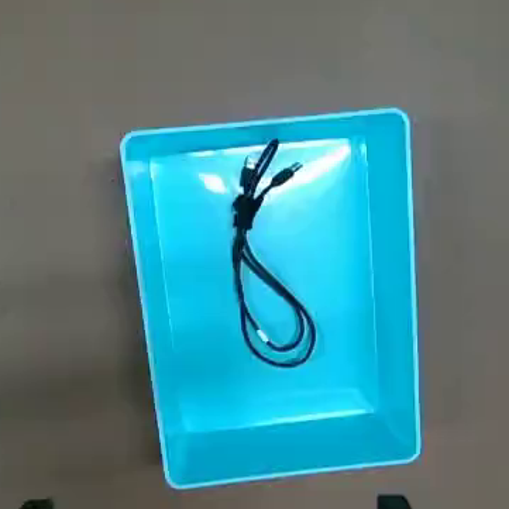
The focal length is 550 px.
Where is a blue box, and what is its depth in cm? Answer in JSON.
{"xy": [241, 419], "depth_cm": 59.8}
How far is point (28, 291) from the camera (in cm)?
55.9
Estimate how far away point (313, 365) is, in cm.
59.1
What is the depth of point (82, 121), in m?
0.531
